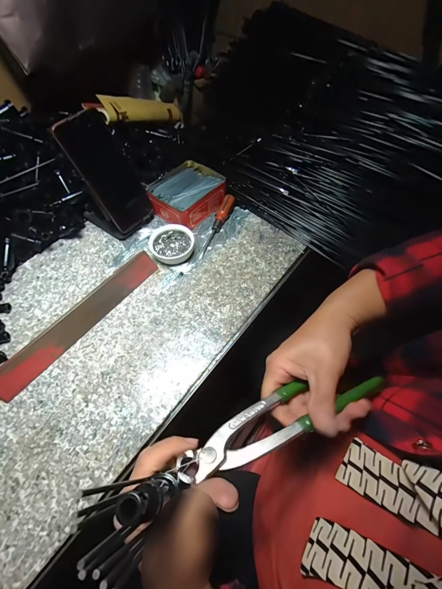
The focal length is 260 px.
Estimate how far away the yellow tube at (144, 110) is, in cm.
58.3
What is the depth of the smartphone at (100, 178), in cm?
40.9
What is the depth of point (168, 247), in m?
0.423
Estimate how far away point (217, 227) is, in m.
0.450
